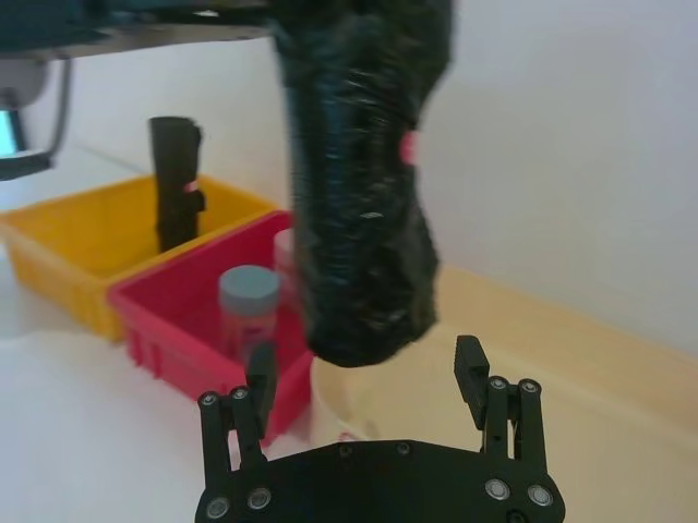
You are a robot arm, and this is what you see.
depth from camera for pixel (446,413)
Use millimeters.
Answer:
378 mm
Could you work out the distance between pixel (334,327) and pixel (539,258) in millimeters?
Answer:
391 mm
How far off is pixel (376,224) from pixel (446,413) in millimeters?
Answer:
299 mm
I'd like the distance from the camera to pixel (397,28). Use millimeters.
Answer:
110 mm
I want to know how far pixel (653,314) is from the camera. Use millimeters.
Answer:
434 mm
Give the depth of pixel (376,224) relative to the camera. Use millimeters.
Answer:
129 mm
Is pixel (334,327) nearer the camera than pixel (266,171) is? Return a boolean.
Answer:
true
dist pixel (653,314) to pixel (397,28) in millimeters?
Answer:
455 mm
